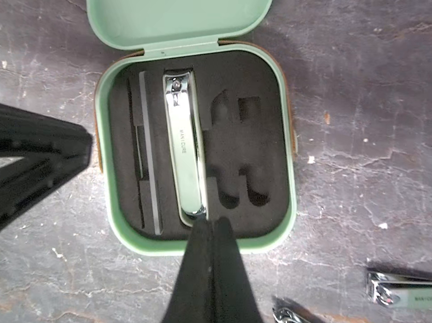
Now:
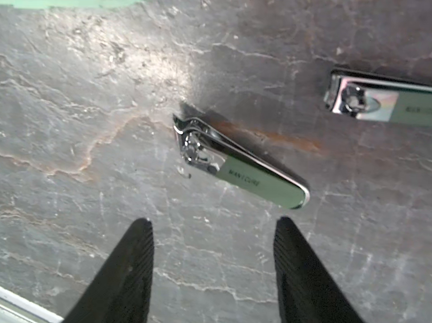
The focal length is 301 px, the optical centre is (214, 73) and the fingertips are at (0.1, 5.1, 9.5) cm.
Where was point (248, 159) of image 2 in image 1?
out of view
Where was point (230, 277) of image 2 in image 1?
out of view
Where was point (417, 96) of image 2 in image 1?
[420, 290]
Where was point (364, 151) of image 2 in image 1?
out of view
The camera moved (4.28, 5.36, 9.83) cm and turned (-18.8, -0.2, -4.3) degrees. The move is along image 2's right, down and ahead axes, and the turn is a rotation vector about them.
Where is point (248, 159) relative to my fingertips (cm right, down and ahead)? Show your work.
In image 1: out of view, so can't triangulate
Depth by eye ≈ 11.9 cm
Right of the camera ≈ 1.3 cm
Down from the camera ≈ 3.2 cm
Offset = (right, down, depth) − fingertips = (1.3, 3.2, 11.9) − (0.1, 5.1, 9.5) = (1.2, -1.9, 2.4) cm
Is that point where the fingertips would close? no
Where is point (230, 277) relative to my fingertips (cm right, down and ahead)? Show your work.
In image 1: out of view, so can't triangulate
Depth by eye ≈ 14.3 cm
Right of the camera ≈ 0.8 cm
Down from the camera ≈ 9.1 cm
Offset = (right, down, depth) − fingertips = (0.8, 9.1, 14.3) − (0.1, 5.1, 9.5) = (0.7, 4.0, 4.8) cm
Is that point where the fingertips would close? no
